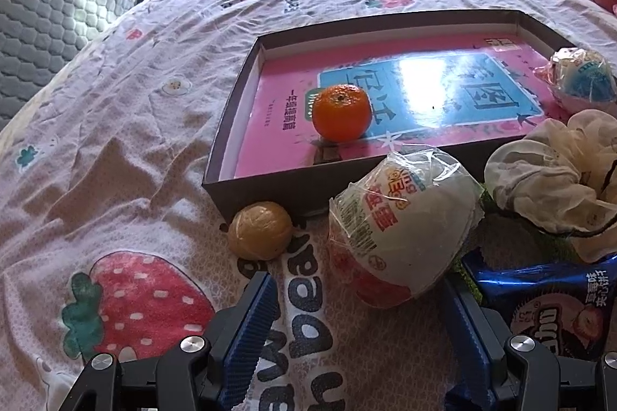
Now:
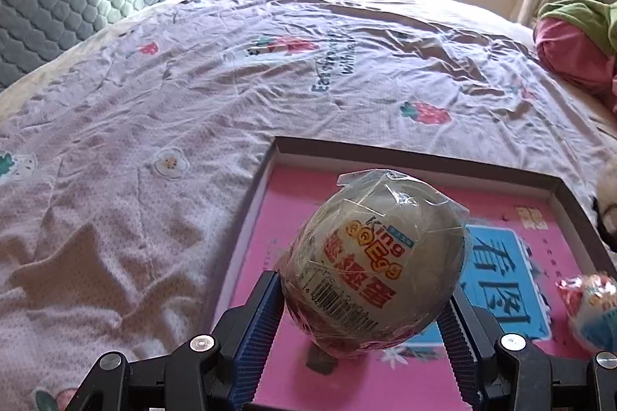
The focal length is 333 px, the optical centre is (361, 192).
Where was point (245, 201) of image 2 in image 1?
[241, 75]
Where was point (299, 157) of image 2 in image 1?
[282, 47]
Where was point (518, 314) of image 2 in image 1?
[504, 101]
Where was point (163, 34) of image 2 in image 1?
[143, 22]
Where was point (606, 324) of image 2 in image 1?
[584, 76]
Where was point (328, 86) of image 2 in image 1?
[298, 6]
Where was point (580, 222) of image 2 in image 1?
[548, 36]
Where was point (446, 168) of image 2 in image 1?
[414, 23]
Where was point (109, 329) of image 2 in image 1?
[140, 211]
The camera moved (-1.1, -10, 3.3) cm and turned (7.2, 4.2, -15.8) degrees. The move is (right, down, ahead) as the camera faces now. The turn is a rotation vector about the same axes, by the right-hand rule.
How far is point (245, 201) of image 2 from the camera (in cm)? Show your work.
Same point in image 1: (241, 75)
Lens distortion: too large to triangulate
Depth by eye: about 22.9 cm
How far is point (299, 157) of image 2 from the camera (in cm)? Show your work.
Same point in image 1: (282, 47)
Lens distortion: too large to triangulate
Depth by eye: about 30.0 cm
